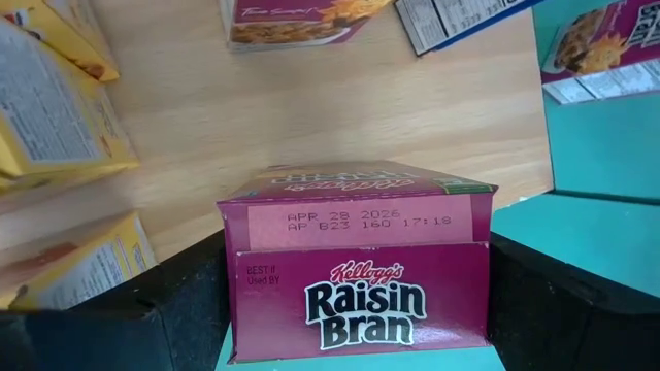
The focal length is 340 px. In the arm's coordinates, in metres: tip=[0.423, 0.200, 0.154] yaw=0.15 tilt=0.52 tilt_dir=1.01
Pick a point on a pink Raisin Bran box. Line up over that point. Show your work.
Pink Raisin Bran box: at (356, 235)
Going straight down, the gripper lands at: (361, 243)
Error right in the picture: about -0.011 m
Error up in the picture: about 0.005 m
Picture right, in the arm's axes = (cos(yaw), sin(yaw)) = (cos(0.15), sin(0.15)) = (0.989, 0.149)
Picture up, in the arm's axes = (-sin(yaw), cos(yaw)) = (-0.149, 0.989)
Move = error right * picture right + error up * picture up = -0.011 * (0.989, 0.149) + 0.005 * (-0.149, 0.989) = (-0.012, 0.003) m
Goal = tip + move = (0.423, 0.200) + (-0.012, 0.003) = (0.411, 0.203) m
Distance to move = sqrt((-0.012)^2 + 0.003^2) = 0.012 m
Lined up already (within 0.02 m)? 0.012 < 0.02, so yes
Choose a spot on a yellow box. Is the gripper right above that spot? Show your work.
Yellow box: at (63, 268)
Going straight down, the gripper lands at: (361, 243)
Error right in the picture: about -0.083 m
Error up in the picture: about -0.005 m
Picture right, in the arm's axes = (cos(yaw), sin(yaw)) = (cos(0.15), sin(0.15)) = (0.989, 0.149)
Picture up, in the arm's axes = (-sin(yaw), cos(yaw)) = (-0.149, 0.989)
Move = error right * picture right + error up * picture up = -0.083 * (0.989, 0.149) + (-0.005) * (-0.149, 0.989) = (-0.081, -0.017) m
Goal = tip + move = (0.423, 0.200) + (-0.081, -0.017) = (0.342, 0.183) m
Distance to move = sqrt((-0.081)^2 + (-0.017)^2) = 0.083 m
Lined up (within 0.02 m)? 0.083 >= 0.02, so no
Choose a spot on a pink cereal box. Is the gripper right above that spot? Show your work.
Pink cereal box: at (285, 24)
Going straight down, the gripper lands at: (361, 243)
Error right in the picture: about -0.013 m
Error up in the picture: about 0.098 m
Picture right, in the arm's axes = (cos(yaw), sin(yaw)) = (cos(0.15), sin(0.15)) = (0.989, 0.149)
Picture up, in the arm's axes = (-sin(yaw), cos(yaw)) = (-0.149, 0.989)
Move = error right * picture right + error up * picture up = -0.013 * (0.989, 0.149) + 0.098 * (-0.149, 0.989) = (-0.027, 0.095) m
Goal = tip + move = (0.423, 0.200) + (-0.027, 0.095) = (0.396, 0.295) m
Distance to move = sqrt((-0.027)^2 + 0.095^2) = 0.099 m
Lined up (within 0.02 m)? 0.099 >= 0.02, so no
